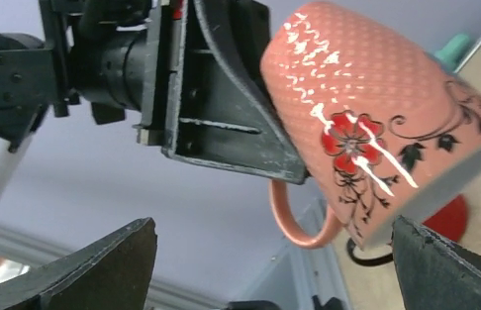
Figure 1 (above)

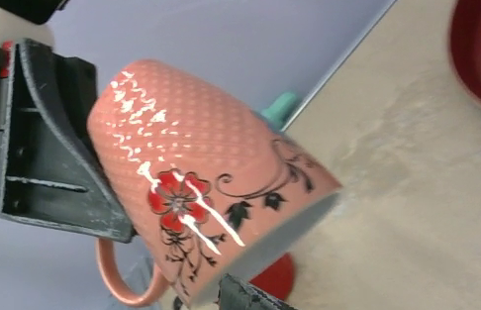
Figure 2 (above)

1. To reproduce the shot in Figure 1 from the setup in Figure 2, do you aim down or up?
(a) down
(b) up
(a) down
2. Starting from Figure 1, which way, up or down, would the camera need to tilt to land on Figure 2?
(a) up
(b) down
(a) up
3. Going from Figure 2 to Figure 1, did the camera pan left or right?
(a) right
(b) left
(b) left
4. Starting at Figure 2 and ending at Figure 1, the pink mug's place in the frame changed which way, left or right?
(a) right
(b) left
(a) right
